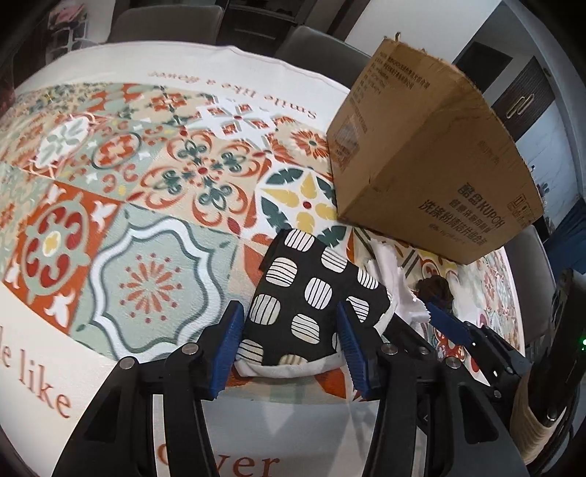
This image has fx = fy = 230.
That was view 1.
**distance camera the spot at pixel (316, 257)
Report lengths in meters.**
About 0.131 meters.

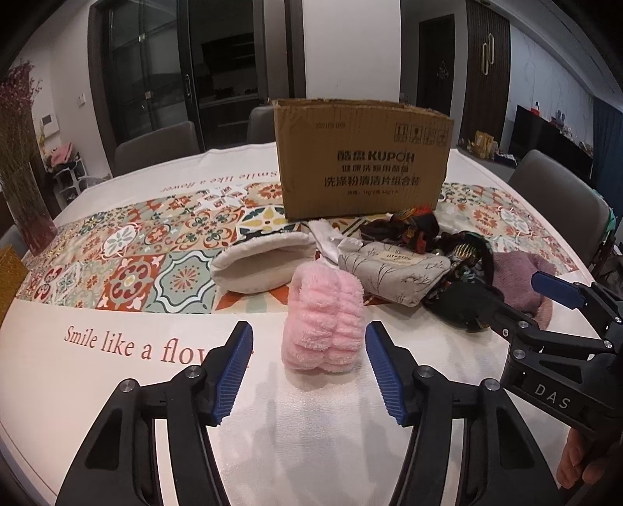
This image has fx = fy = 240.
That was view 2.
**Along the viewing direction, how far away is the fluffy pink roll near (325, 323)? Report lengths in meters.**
Looks like 0.147 meters.

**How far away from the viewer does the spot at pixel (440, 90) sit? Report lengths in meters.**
The spot at pixel (440, 90) sits about 2.063 meters away.

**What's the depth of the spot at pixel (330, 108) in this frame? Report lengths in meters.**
The depth is 0.216 meters.

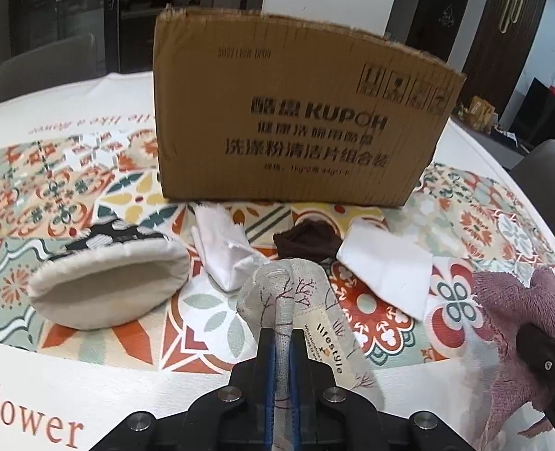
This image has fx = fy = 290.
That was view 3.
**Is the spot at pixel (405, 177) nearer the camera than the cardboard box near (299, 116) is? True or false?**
false

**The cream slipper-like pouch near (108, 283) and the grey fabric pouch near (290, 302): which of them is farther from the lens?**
My answer is the cream slipper-like pouch.

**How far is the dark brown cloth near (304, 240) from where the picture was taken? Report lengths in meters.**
Approximately 0.215 meters.

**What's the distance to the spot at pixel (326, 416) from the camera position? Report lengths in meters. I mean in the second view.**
Close to 0.147 meters.

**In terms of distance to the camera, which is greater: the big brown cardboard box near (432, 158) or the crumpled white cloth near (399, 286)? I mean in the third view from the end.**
The crumpled white cloth is the farther one.

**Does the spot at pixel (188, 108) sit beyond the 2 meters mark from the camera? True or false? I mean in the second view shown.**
false

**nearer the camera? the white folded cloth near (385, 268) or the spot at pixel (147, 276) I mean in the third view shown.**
The spot at pixel (147, 276), I think.

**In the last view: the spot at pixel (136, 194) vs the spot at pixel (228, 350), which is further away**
the spot at pixel (136, 194)

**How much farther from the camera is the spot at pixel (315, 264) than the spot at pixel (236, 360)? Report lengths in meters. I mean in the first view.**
By about 0.026 meters.

